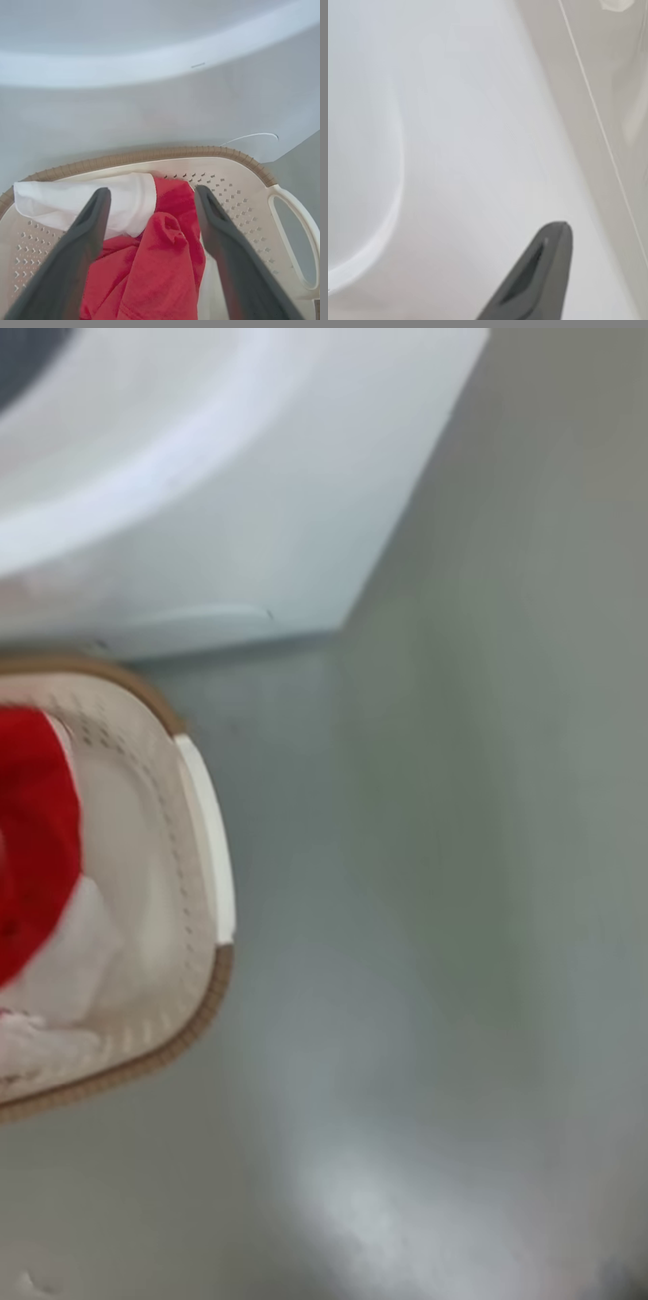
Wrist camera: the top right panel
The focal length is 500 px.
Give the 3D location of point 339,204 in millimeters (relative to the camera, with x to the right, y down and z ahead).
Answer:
(-94, 31, 373)

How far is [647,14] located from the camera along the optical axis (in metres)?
0.51

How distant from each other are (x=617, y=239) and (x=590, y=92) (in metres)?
0.10

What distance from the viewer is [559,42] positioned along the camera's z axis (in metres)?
0.26

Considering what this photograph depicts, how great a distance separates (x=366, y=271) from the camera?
38.0cm

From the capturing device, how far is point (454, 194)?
306mm

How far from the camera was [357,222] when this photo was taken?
37.4 cm

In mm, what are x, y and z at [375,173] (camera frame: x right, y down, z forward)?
(-65, 9, 338)

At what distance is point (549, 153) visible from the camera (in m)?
0.27

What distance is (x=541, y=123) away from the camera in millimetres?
254

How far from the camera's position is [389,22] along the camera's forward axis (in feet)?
0.81

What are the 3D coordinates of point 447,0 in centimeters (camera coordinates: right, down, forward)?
(-1.5, -6.7, 23.1)

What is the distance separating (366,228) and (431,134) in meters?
0.12

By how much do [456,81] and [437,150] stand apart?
0.05 m

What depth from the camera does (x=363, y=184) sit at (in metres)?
0.35

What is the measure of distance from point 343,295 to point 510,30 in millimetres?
265
